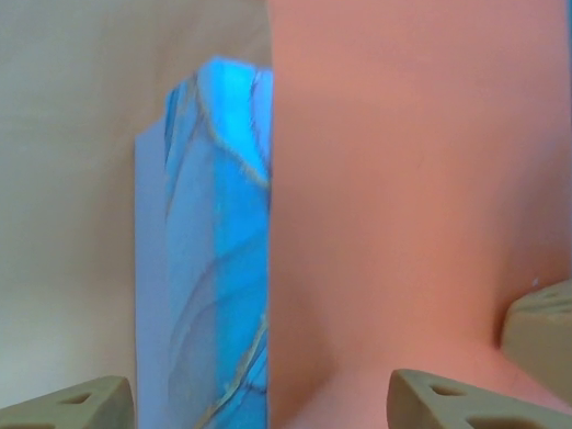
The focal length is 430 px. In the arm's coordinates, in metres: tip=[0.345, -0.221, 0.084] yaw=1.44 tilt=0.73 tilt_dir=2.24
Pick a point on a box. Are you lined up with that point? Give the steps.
Box: pixel (203, 304)
Where the gripper would land if lowered vertically: (256, 391)
Offset right in the picture ≈ -0.012 m
Offset up in the picture ≈ 0.020 m
Picture right, in the arm's axes = (cos(yaw), sin(yaw)) = (cos(1.44), sin(1.44)) = (0.130, 0.991)
Picture up, in the arm's axes = (-sin(yaw), cos(yaw)) = (-0.991, 0.130)
Move = offset right · picture right + offset up · picture up = -0.012 · (0.130, 0.991) + 0.020 · (-0.991, 0.130) = (-0.021, -0.009) m
Goal = tip + move = (0.345, -0.221) + (-0.021, -0.009) = (0.324, -0.230) m
Length of the move = √((-0.021)² + (-0.009)²) = 0.023 m
Lined up (within 0.02 m)? 0.023 ≥ 0.02, so no
